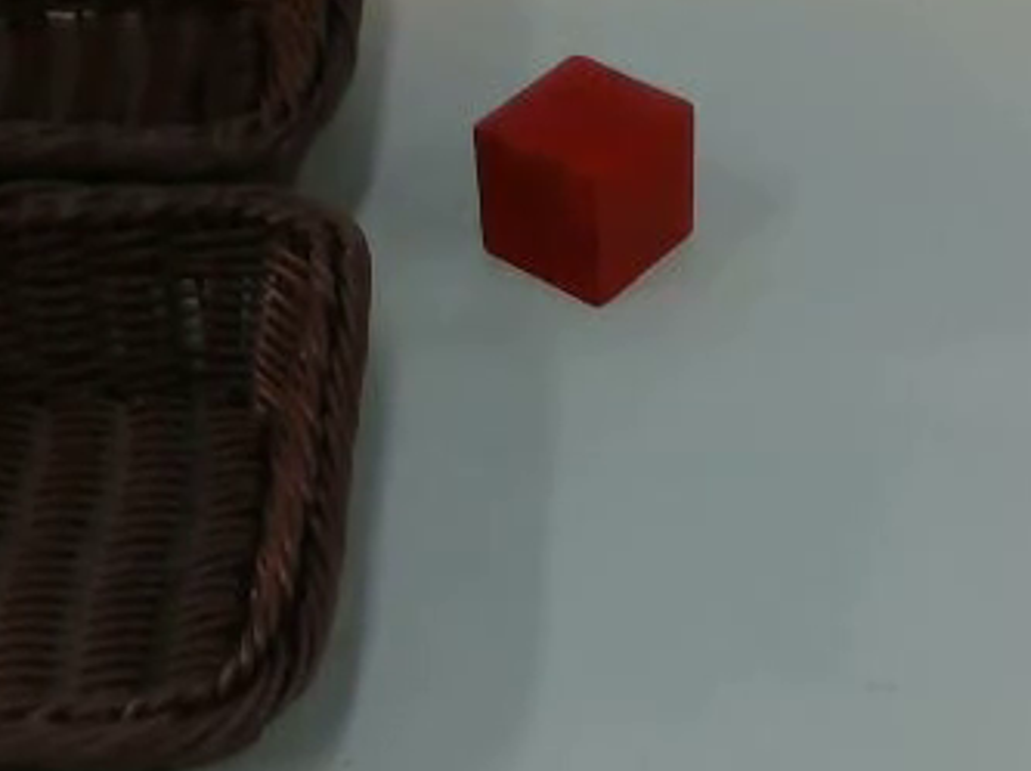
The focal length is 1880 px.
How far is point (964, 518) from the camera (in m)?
0.529
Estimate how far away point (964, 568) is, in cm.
51.7
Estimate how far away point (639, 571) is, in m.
0.521
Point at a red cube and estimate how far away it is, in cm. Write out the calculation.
Location: (589, 159)
Edges: (583, 60), (583, 298)
Size in pixels = 298 - 60 = 238 px
Physical size ≈ 7.4 cm
Depth = focal length × physical size / size in pixels = 1880 × 7.4 / 238 = 58.5 cm
